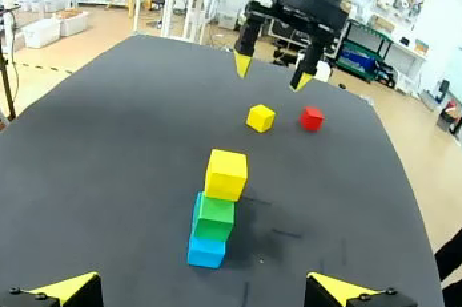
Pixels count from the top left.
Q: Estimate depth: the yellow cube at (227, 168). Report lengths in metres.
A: 0.23 metres
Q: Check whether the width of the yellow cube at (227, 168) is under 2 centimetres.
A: no
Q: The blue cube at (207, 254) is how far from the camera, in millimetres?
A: 245 millimetres
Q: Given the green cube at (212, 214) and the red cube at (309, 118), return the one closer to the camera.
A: the green cube
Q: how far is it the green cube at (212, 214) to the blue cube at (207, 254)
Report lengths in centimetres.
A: 4 centimetres
